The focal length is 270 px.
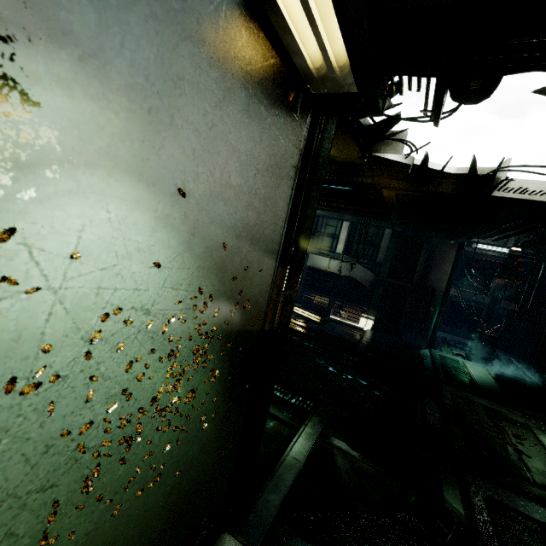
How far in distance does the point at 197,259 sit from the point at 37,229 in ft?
1.74

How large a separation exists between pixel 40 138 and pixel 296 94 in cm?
124

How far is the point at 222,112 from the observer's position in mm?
1000

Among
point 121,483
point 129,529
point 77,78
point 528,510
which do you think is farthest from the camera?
point 528,510

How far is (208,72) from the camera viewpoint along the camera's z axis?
2.96 ft

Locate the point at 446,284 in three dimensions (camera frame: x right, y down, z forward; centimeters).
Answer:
(671, 45, 1055)

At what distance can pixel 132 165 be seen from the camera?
2.49 ft

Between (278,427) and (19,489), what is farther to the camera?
(278,427)

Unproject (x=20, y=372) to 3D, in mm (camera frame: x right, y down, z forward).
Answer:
(-599, 236, 648)

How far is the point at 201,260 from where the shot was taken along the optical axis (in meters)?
1.11

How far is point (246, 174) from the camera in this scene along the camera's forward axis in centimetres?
122

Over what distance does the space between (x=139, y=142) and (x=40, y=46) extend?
25cm

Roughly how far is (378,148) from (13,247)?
3.99 meters

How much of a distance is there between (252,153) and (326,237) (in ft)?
38.4

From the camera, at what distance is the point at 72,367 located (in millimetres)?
753

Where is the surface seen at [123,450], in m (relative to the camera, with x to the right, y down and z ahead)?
(-0.55, 0.65, 1.00)

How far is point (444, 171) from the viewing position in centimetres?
400

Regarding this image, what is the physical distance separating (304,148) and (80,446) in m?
1.69

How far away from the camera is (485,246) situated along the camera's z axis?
40.4 feet

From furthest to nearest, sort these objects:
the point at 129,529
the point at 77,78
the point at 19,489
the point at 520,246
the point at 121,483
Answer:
the point at 520,246, the point at 129,529, the point at 121,483, the point at 19,489, the point at 77,78

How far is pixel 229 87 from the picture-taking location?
1.00m

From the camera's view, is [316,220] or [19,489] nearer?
[19,489]

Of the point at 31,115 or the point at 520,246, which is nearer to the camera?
the point at 31,115
